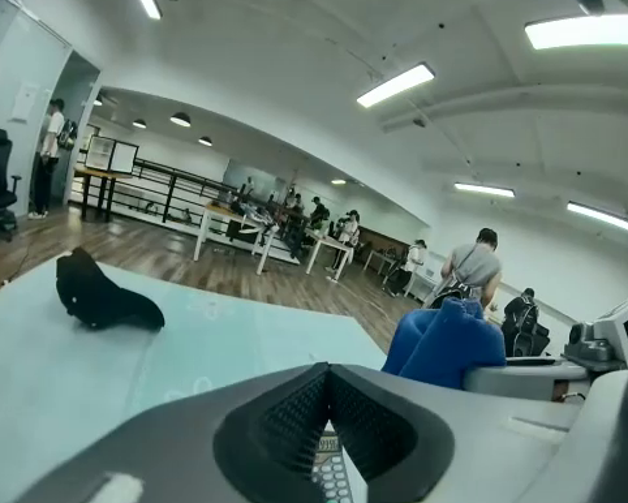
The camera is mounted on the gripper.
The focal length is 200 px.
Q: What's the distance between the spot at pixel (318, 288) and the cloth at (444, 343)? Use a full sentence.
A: The distance from the spot at pixel (318, 288) to the cloth at (444, 343) is 3.1 m.
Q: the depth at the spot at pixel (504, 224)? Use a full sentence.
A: The depth at the spot at pixel (504, 224) is 3.3 m.
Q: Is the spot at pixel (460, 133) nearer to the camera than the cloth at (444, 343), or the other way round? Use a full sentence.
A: Of the cloth at (444, 343) and the spot at pixel (460, 133), the lower depth value goes to the cloth at (444, 343).
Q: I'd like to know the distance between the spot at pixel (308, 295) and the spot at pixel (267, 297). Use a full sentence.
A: Taking depth into account, the spot at pixel (308, 295) and the spot at pixel (267, 297) are 0.7 m apart.
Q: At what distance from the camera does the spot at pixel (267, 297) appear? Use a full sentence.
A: Along the camera's viewing axis, the spot at pixel (267, 297) is 2.3 m out.
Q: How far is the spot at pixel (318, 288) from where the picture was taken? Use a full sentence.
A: The range from the camera to the spot at pixel (318, 288) is 3.2 m.
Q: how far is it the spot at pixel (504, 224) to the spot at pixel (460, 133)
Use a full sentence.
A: The real-world distance between the spot at pixel (504, 224) and the spot at pixel (460, 133) is approximately 2.4 m.
